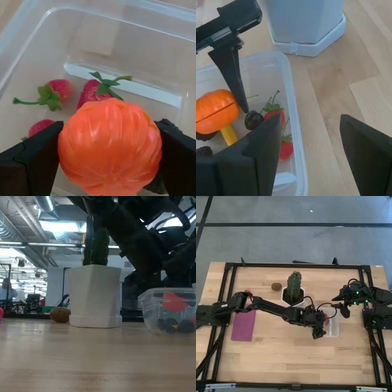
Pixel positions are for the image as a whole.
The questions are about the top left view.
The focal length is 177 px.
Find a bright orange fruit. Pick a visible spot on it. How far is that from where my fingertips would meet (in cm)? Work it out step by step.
Where the fingertips would meet: at (107, 130), depth ~ 11.0 cm
Bright orange fruit: at (109, 146), depth ~ 7.8 cm
Forward = object depth - fingertip depth = 7.8 - 11.0 = -3.2 cm
Right of the fingertips ~ -0.2 cm
Down from the fingertips ~ 0.2 cm
Distance = sqrt(forward**2 + right**2 + down**2) = sqrt((-3.2)**2 + (-0.2)**2 + 0.2**2) = 3.2 cm
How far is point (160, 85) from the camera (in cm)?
17.9
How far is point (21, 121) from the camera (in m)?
0.170
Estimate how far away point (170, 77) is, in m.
0.177
